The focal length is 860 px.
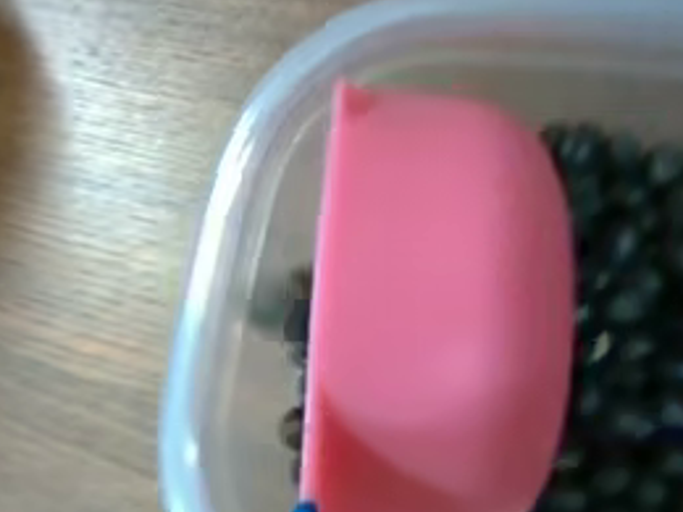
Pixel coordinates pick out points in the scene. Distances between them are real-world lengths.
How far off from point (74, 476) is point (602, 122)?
170mm

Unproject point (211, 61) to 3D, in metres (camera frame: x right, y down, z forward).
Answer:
(-0.036, -0.053, 0.232)

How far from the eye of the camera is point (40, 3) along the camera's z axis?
252 millimetres

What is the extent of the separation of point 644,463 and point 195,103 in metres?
0.145

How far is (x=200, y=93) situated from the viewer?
23.2cm

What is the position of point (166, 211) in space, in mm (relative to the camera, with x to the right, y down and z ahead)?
(-48, -12, 233)

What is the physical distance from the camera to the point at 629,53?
0.134 metres

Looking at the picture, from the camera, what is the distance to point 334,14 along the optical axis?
8.69 inches

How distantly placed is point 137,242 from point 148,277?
0.40 inches

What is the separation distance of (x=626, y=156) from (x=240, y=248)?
7.2 centimetres

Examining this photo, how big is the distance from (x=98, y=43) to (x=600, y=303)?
0.161 meters

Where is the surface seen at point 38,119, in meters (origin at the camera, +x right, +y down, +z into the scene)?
(-0.090, -0.040, 0.249)

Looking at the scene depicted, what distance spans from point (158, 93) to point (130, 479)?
107 millimetres

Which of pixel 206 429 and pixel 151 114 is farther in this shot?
pixel 151 114

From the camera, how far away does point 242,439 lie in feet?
0.503

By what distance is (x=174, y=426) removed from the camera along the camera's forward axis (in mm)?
146

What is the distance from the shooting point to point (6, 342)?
0.814 ft

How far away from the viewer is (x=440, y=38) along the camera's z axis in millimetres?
138

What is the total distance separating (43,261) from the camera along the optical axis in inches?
9.66
